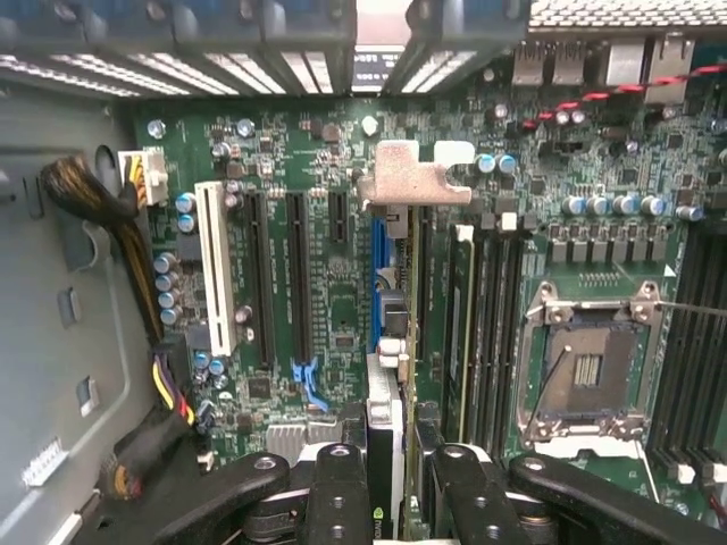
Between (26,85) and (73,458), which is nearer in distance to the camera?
(26,85)

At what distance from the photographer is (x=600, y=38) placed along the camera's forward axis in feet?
0.588

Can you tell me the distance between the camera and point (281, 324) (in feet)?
0.779

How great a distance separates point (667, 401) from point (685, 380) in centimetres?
1.5

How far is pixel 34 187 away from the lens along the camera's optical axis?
6.04 inches

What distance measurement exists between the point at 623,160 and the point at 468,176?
77 mm

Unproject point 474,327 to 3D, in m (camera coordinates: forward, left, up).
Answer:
(0.236, -0.059, -0.026)

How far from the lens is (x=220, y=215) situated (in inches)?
8.35

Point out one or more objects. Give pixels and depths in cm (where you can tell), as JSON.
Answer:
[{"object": "gpu", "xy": [386, 392]}, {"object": "CPU socket", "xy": [585, 369], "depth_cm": 24.8}, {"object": "green motherboard", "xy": [341, 261], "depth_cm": 22.9}]

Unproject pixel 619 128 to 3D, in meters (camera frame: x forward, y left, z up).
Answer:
(0.213, -0.124, 0.072)

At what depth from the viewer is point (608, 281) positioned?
23.6 cm

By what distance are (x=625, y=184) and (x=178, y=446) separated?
0.842 feet

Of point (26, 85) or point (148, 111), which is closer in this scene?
point (26, 85)

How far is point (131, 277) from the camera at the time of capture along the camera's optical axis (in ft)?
0.709

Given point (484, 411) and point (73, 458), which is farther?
point (484, 411)

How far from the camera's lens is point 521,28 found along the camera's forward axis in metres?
0.105

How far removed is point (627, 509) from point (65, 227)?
19.5cm

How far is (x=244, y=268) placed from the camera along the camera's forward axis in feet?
0.751
